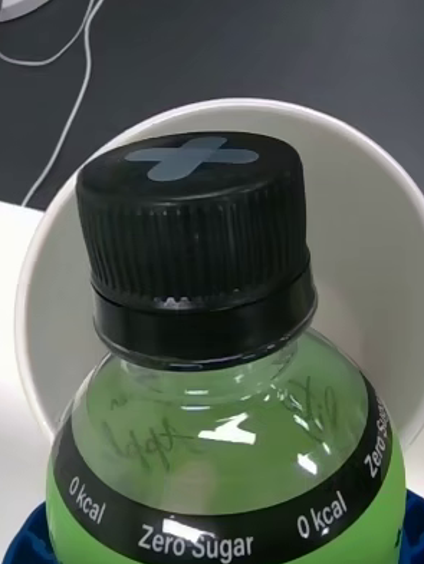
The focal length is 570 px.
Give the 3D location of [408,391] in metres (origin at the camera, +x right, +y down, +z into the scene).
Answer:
(0.093, 0.051, 0.259)

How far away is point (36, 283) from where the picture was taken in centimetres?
28.9

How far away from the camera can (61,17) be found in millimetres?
1531

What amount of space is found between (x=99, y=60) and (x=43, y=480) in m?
1.227

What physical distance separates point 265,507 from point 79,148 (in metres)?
1.407

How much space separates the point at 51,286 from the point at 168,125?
0.103 metres

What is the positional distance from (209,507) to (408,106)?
4.367ft

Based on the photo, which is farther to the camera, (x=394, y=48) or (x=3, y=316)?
(x=394, y=48)

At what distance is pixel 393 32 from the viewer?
1326 mm

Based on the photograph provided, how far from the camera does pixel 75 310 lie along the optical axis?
0.322 meters

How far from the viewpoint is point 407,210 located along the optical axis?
26.5 centimetres

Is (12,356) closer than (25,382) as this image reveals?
No

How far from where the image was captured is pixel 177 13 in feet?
4.795

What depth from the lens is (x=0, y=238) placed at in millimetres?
560

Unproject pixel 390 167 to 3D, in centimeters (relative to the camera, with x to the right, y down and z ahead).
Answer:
(8.2, -5.3, 26.0)

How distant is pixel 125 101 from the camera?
1.418 m

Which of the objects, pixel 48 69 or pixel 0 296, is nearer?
pixel 0 296

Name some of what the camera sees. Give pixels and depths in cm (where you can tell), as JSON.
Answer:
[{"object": "black cap", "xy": [196, 228]}, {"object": "plastic bottle", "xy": [230, 492], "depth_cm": 8.8}]
